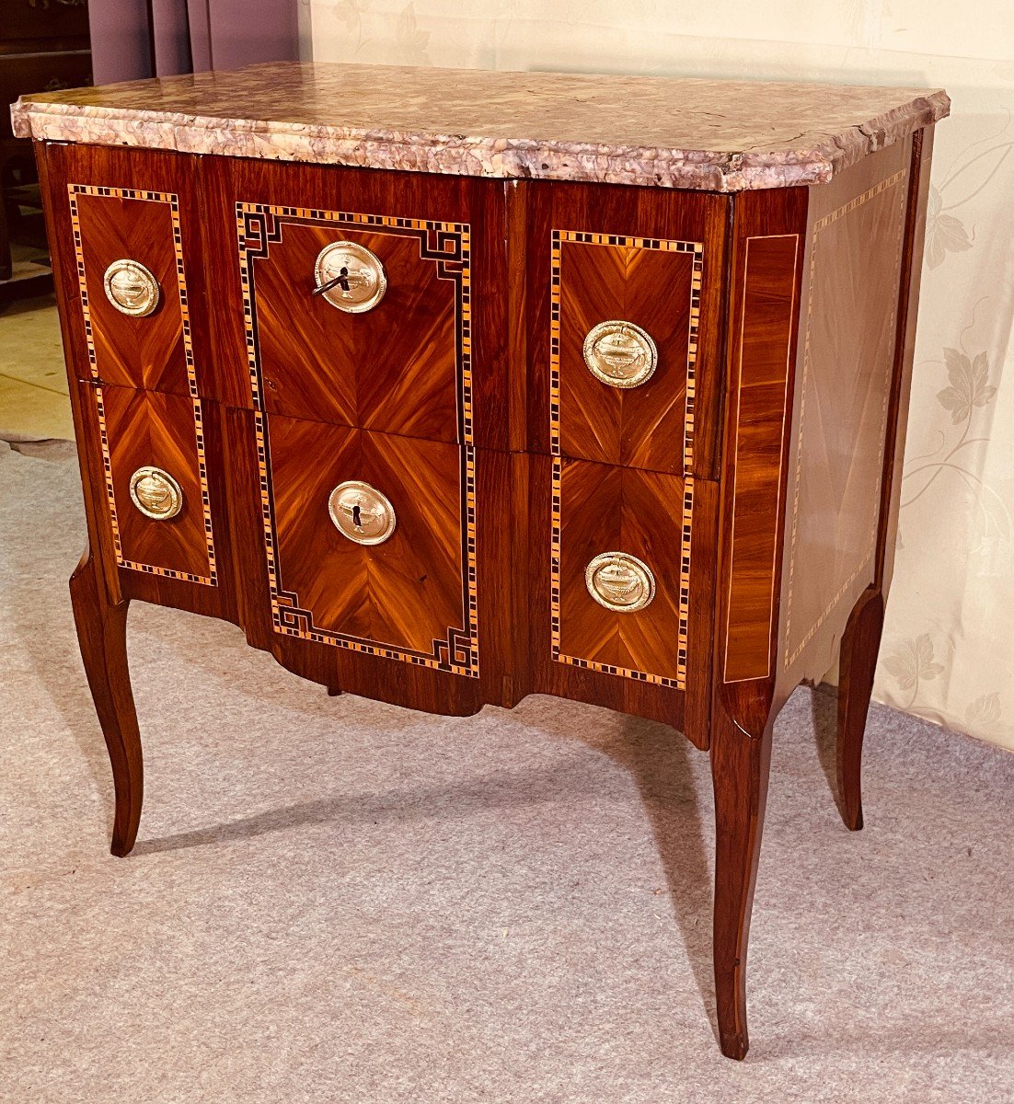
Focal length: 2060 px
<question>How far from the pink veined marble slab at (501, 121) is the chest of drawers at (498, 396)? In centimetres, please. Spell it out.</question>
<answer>Twenty-five centimetres</answer>
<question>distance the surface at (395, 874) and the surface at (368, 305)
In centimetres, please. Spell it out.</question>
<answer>Seventy-one centimetres</answer>
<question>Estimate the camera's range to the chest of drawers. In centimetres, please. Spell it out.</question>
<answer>One hundred eighty-six centimetres</answer>
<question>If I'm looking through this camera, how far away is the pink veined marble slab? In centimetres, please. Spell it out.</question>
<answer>One hundred eighty-five centimetres</answer>
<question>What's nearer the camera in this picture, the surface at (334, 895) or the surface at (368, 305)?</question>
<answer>The surface at (368, 305)</answer>
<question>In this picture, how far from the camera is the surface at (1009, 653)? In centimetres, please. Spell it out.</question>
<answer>Two hundred forty-four centimetres</answer>
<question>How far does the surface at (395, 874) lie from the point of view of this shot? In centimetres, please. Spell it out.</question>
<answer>Two hundred twenty-seven centimetres</answer>
